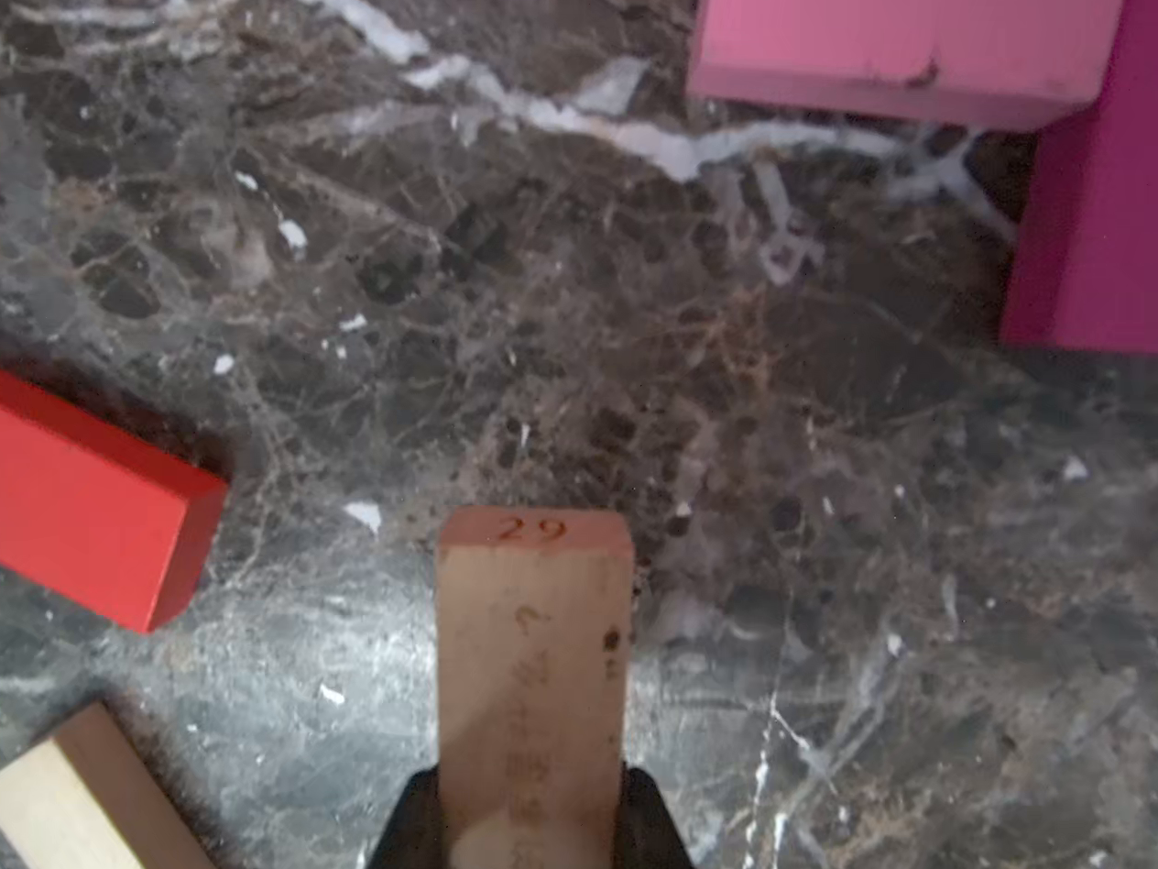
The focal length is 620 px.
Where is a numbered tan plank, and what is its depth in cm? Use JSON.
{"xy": [531, 566], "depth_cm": 7.6}
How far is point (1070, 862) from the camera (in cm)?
13.0
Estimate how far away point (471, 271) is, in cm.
12.0
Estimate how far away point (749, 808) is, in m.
0.13
